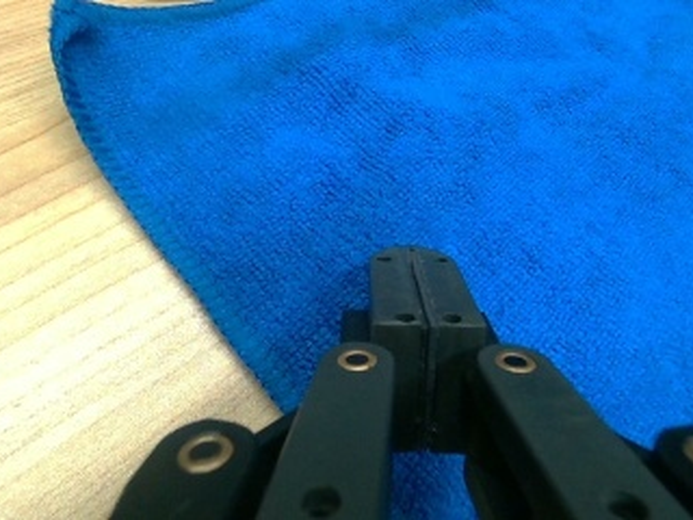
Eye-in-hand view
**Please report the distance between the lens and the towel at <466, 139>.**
159 millimetres.

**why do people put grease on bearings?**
it cuts down friction and wear so the parts turn smoothly.

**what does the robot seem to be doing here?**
handling a cloth, maybe folding it

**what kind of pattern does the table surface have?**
light wood grain

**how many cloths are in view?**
just one

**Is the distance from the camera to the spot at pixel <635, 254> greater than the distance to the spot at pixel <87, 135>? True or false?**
True.

